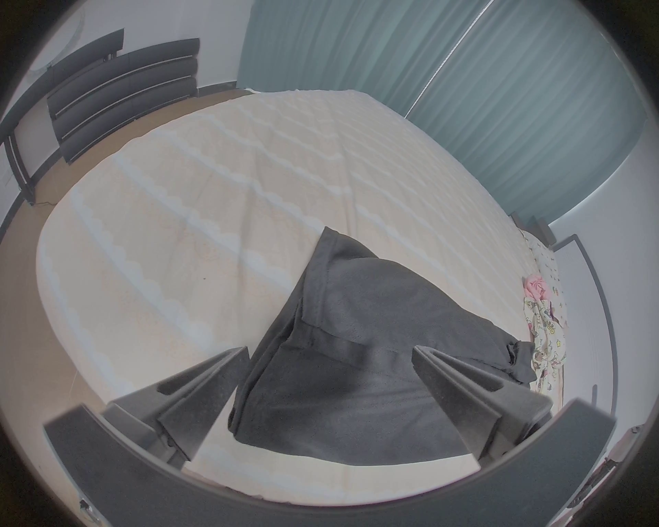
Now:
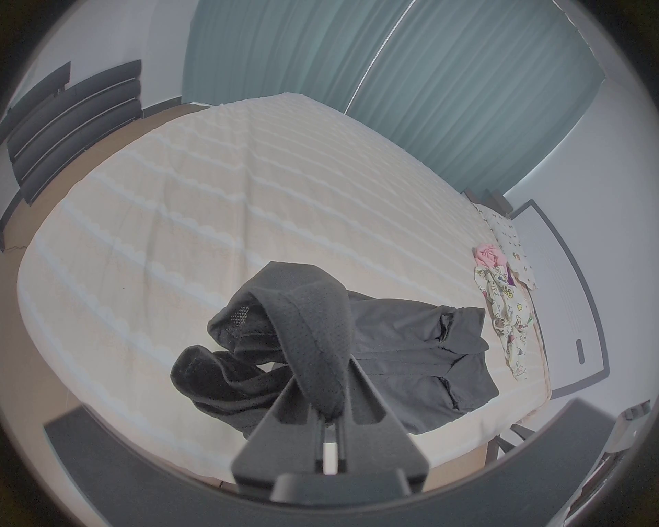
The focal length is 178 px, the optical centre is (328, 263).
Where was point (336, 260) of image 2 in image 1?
[434, 276]
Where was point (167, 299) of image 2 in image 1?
[270, 301]
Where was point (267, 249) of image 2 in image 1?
[377, 255]
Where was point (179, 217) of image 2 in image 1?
[278, 200]
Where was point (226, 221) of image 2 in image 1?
[333, 215]
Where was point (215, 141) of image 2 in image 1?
[301, 125]
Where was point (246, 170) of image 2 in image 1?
[343, 162]
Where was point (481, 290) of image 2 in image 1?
[527, 321]
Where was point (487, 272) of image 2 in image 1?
[535, 304]
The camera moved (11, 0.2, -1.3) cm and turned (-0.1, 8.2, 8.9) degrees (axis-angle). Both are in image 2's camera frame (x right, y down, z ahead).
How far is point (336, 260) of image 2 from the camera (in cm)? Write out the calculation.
In image 1: (434, 276)
Lens distortion: too large to triangulate
Estimated depth ≈ 27.4 cm
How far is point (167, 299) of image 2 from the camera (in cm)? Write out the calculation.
In image 1: (270, 301)
Lens distortion: too large to triangulate
Estimated depth ≈ 14.9 cm
